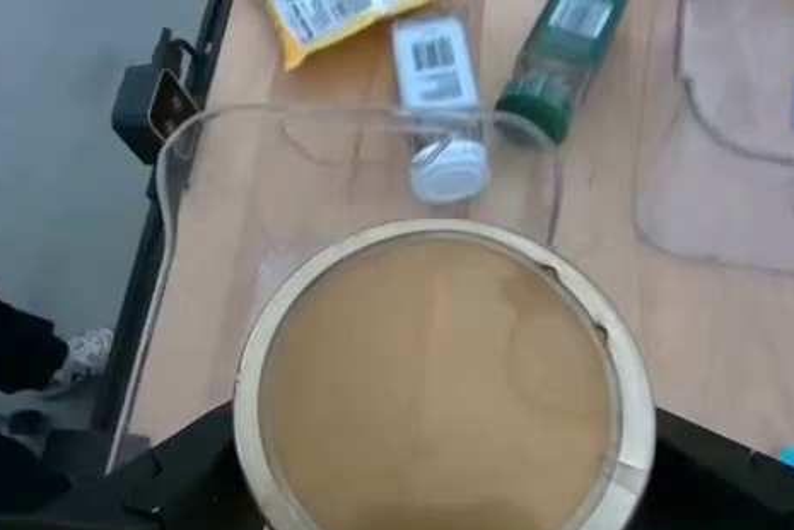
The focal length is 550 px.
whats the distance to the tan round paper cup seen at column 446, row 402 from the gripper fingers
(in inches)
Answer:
1.2 inches
